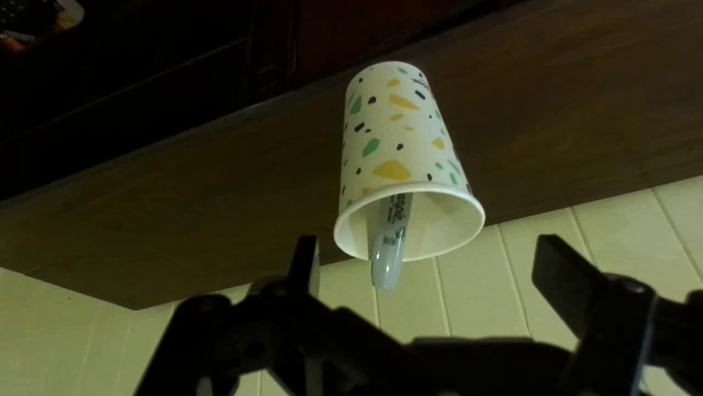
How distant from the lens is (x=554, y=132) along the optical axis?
13.36 inches

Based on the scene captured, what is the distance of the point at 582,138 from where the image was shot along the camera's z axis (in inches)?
13.75

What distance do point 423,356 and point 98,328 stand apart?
2.461ft

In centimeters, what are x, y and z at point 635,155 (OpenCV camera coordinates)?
(26.2, -4.1, 37.4)

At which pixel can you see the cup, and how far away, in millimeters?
[401,132], 222 millimeters

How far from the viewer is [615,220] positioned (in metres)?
0.431

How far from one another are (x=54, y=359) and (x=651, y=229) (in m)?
0.875

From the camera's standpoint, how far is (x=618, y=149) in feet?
1.202

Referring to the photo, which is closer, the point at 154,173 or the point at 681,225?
the point at 154,173

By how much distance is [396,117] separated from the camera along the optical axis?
23.0 centimetres

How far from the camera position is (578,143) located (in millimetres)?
355

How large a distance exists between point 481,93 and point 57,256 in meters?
0.479

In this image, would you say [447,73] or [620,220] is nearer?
[447,73]

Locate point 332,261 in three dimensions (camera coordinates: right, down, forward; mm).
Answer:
(-28, 81, 532)

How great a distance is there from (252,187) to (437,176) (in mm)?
220

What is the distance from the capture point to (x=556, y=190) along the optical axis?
0.419 metres

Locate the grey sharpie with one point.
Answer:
(387, 258)

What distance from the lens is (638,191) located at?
0.431 metres
